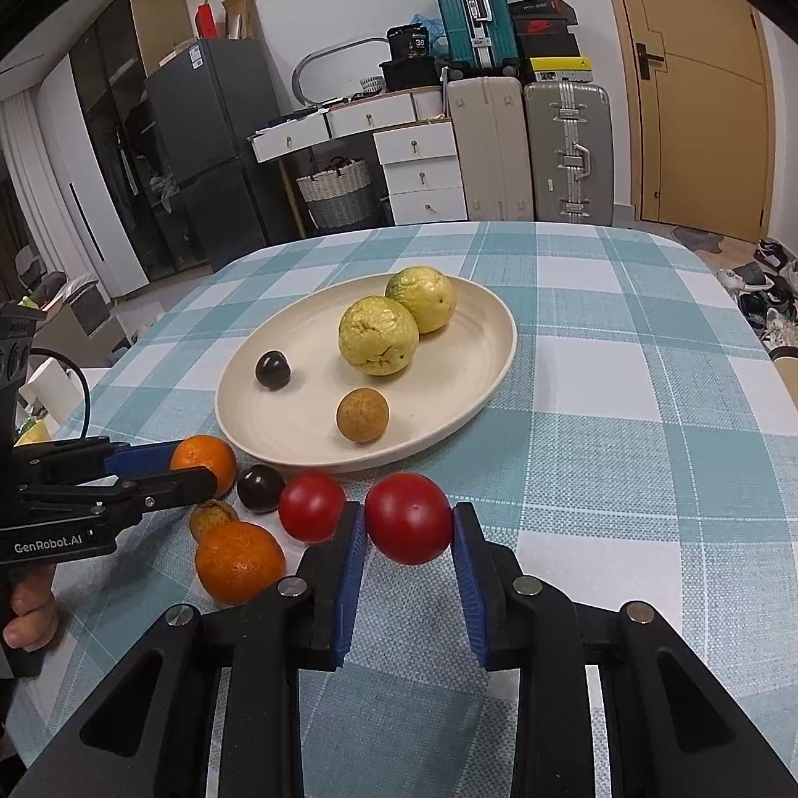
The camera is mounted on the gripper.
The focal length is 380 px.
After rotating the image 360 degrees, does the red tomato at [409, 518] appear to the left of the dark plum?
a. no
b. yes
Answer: a
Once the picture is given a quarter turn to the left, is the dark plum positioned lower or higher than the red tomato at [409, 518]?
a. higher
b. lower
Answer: b
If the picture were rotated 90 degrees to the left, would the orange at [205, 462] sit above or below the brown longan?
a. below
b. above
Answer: a
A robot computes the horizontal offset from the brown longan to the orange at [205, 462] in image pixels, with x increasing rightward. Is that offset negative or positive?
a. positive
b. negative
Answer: b
